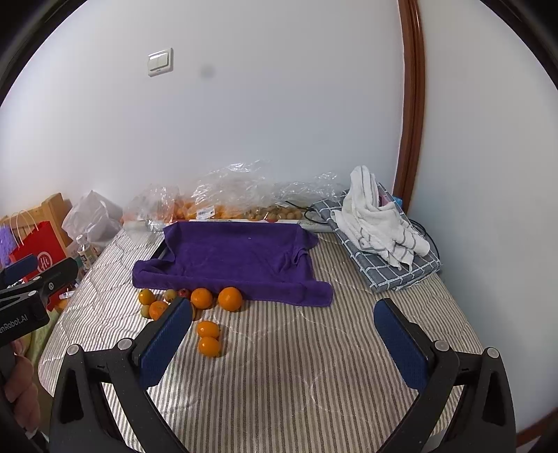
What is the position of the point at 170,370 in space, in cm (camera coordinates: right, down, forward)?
(-16.7, 19.9, 24.2)

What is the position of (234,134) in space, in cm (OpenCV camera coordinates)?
(-14.3, -30.5, 57.5)

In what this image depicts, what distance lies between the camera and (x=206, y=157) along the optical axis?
0.606 metres

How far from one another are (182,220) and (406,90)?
81.5 cm

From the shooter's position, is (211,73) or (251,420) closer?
(251,420)

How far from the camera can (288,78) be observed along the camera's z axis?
49.1 centimetres

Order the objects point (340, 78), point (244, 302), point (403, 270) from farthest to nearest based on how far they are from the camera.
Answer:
point (340, 78)
point (403, 270)
point (244, 302)

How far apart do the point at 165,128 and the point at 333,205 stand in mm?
569

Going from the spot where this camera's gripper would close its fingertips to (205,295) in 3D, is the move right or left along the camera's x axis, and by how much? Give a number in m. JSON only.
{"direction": "left", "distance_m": 0.136}

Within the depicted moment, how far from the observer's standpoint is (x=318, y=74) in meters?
0.486

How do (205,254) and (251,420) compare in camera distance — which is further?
(205,254)

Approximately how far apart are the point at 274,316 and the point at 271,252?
0.550 ft

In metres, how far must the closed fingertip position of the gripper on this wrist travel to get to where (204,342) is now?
0.216

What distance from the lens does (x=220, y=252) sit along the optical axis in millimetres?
478

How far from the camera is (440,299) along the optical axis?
35.6 cm

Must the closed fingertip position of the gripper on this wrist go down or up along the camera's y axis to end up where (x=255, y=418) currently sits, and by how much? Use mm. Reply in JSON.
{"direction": "down", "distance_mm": 193}

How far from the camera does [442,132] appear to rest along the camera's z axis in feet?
1.411

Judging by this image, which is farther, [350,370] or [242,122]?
[242,122]

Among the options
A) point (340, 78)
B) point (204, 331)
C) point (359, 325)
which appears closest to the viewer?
point (204, 331)

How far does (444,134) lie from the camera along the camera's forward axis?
0.422 metres

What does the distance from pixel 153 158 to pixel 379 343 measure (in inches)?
31.01

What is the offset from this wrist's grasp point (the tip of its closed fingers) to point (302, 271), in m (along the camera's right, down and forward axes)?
(0.035, 0.027, 0.264)

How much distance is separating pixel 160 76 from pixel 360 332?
0.843 meters

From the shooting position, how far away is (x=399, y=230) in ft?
1.427

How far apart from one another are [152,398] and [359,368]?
12.00 inches

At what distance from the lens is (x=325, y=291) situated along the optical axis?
364 millimetres

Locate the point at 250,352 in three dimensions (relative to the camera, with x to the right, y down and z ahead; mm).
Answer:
(-49, 172, 285)
